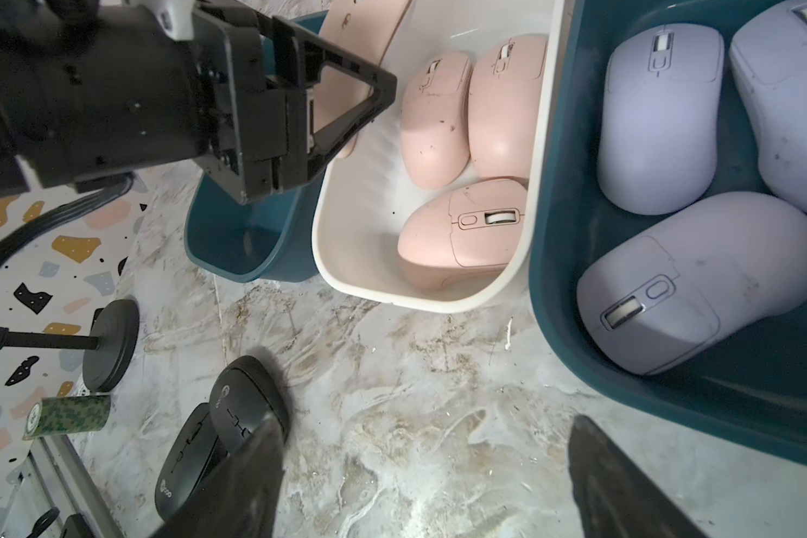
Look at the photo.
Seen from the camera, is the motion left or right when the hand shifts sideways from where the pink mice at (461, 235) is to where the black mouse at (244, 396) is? left
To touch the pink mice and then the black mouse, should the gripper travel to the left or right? left
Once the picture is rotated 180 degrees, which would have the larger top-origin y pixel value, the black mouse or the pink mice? the pink mice
